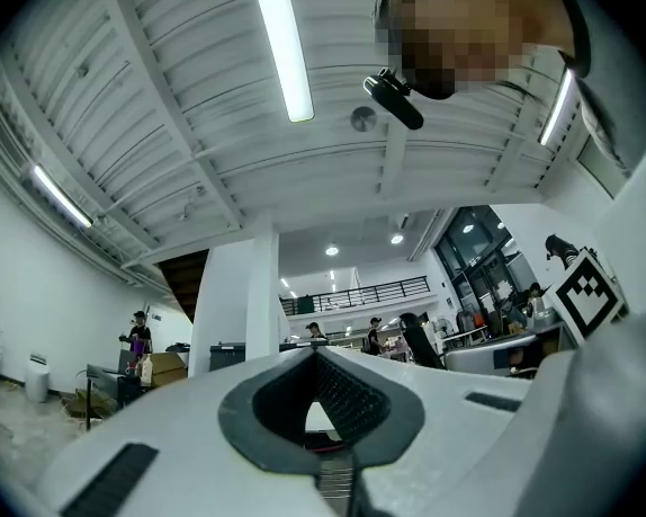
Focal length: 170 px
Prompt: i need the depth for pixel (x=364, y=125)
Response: about 1.07 m

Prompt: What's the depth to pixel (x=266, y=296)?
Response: about 1.41 m

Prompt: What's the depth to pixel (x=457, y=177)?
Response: about 1.90 m

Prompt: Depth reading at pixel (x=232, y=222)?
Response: about 1.88 m

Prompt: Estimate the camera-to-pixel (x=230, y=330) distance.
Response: about 2.07 m

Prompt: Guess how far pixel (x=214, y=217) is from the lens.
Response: about 2.01 m

